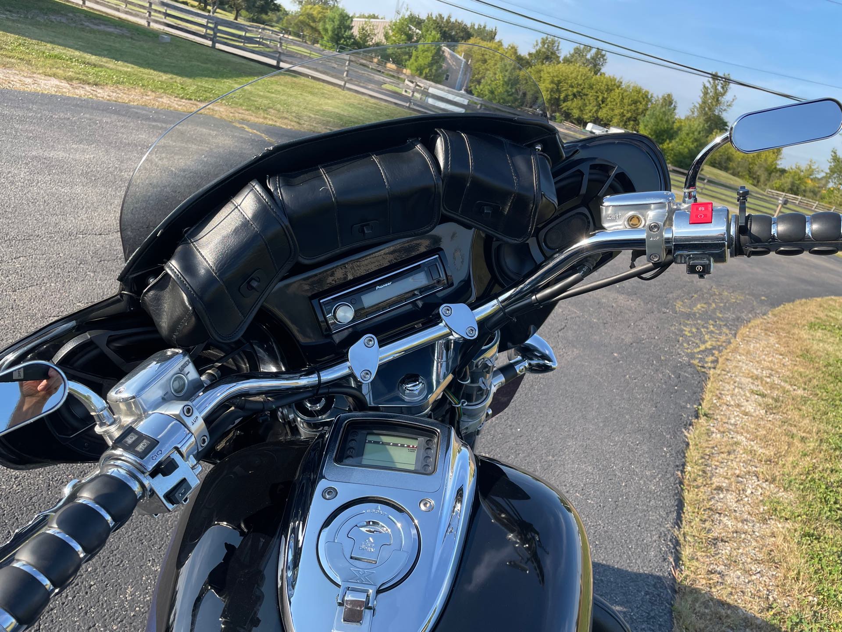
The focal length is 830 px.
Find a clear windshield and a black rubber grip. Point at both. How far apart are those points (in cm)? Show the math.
Clear windshield: at (318, 111), depth ≈ 115.5 cm
Black rubber grip: at (51, 558), depth ≈ 66.4 cm
Offset in the image plane ≈ 50.4 cm
Depth offset = 115.5 - 66.4 = 49.1 cm
Straight-line distance = sqrt(offset in the image plane^2 + depth offset^2) = sqrt(50.4^2 + 49.1^2) = 70.4 cm
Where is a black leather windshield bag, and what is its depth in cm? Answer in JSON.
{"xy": [360, 200], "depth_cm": 95.9}
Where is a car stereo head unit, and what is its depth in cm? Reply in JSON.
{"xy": [382, 293], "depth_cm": 108.8}
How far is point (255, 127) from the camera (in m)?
1.11
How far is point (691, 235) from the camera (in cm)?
95.7
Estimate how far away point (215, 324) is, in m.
0.93
